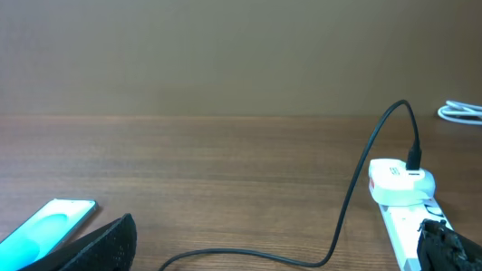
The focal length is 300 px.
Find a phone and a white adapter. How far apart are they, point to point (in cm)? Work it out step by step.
Phone: at (43, 231), depth: about 33.5 cm
White adapter: at (402, 187), depth: about 32.9 cm
Offset across the image: about 41.3 cm
Depth offset = 33.5 - 32.9 = 0.6 cm
Straight-line distance = sqrt(offset across the image^2 + depth offset^2) = sqrt(41.3^2 + 0.6^2) = 41.3 cm
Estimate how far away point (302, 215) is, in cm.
36.6
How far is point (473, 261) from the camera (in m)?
0.070
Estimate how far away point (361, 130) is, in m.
0.574
